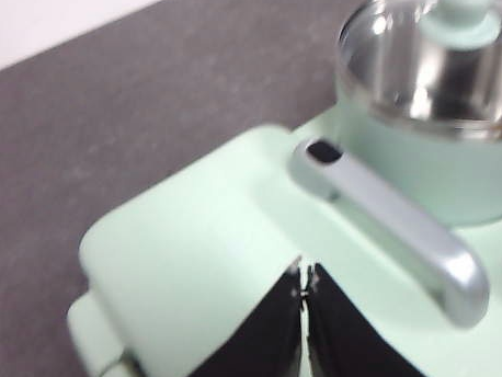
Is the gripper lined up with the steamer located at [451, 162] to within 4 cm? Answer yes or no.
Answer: no
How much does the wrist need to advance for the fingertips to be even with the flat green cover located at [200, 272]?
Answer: approx. 5.6 in
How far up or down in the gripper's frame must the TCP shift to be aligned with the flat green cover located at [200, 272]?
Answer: 3.6 in down
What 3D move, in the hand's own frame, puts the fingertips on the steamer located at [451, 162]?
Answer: 3.4 in to the right; 1.3 in down; 6.8 in forward
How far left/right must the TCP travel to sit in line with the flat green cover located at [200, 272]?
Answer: 2.4 in to the left
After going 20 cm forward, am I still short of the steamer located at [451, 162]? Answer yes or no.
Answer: no
